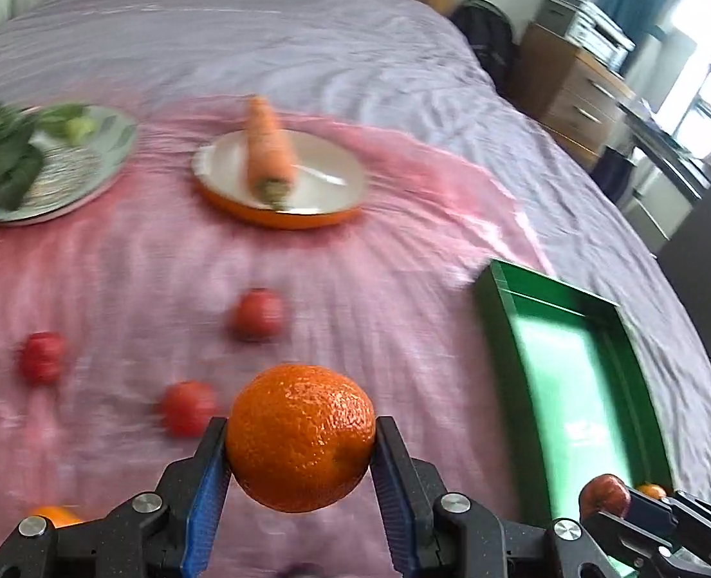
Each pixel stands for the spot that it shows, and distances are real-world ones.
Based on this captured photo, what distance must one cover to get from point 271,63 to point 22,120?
45.9cm

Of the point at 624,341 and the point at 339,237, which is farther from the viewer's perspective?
the point at 624,341

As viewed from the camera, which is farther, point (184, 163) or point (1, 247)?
point (184, 163)

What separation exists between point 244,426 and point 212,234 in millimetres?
238

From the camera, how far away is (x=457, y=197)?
448 millimetres

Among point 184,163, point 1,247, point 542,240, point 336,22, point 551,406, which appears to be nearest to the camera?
point 1,247

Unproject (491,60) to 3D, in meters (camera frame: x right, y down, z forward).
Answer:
(0.608, -0.976, 1.417)

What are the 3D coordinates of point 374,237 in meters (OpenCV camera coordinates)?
(0.017, -0.046, 0.357)

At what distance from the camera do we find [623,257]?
1.947 feet

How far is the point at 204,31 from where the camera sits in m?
0.639

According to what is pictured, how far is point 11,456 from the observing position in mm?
138

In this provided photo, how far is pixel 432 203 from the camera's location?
1.396 feet

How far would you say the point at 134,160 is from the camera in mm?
334

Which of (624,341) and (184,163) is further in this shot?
(624,341)

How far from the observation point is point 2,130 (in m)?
0.211

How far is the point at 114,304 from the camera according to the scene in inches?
8.86

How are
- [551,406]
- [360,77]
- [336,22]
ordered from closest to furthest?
[551,406] < [360,77] < [336,22]

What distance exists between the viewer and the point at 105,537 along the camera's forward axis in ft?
0.172

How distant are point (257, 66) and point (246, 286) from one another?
0.468m

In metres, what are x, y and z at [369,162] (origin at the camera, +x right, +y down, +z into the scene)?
(0.019, -0.147, 0.444)

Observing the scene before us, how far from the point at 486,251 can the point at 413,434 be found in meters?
0.233

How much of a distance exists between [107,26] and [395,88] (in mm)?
618

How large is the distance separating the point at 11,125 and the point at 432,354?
0.396 meters
